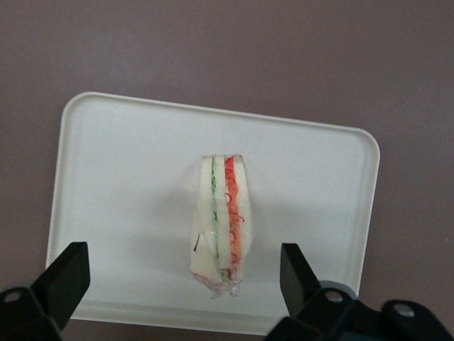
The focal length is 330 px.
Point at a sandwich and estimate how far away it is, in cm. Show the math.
Position in the image: (224, 223)
Edges: (217, 295), (226, 155)
Apparent span = sqrt((226 - 217)^2 + (295 - 155)^2) = 140 px
Real span ≈ 15.1 cm
Distance = focal length * real span / apparent span = 330 * 15.1 / 140 = 35.6 cm
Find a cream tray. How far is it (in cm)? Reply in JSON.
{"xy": [126, 182], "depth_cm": 38.3}
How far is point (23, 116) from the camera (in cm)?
37.5
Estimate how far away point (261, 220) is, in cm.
39.6
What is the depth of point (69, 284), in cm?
12.8
